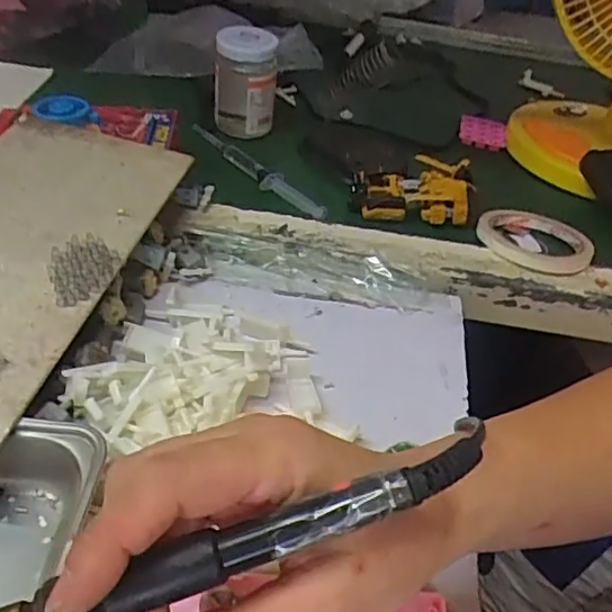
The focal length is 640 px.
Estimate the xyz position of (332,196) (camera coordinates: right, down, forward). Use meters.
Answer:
(0.025, -0.104, 0.603)

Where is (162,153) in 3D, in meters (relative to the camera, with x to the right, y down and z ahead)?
(-0.116, -0.123, 0.516)

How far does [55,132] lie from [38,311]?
192 mm

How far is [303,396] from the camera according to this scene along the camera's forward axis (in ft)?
1.380

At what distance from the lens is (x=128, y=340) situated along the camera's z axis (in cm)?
43.5

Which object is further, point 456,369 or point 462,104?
point 462,104

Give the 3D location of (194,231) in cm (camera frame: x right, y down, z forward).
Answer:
(-9.4, -6.3, 53.5)

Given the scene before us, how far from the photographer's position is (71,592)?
6.69 inches

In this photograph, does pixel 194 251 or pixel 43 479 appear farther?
pixel 194 251

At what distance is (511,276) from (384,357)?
0.471 ft

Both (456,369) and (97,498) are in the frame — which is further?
(456,369)

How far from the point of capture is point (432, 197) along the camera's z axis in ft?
1.905

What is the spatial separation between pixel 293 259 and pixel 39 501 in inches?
10.31

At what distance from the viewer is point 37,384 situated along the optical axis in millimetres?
360

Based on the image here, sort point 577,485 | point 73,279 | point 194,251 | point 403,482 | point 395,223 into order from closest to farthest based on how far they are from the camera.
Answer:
point 403,482 < point 577,485 < point 73,279 < point 194,251 < point 395,223

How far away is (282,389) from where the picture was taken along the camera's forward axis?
0.431 metres

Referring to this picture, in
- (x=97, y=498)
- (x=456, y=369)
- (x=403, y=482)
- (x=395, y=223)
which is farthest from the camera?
(x=395, y=223)

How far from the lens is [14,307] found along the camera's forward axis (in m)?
0.390

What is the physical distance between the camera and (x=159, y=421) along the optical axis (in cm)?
37.6

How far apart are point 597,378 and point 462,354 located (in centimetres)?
12.7

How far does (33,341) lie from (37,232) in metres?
0.094

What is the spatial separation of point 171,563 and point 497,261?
1.369 ft

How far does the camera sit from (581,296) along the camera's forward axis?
0.521 m
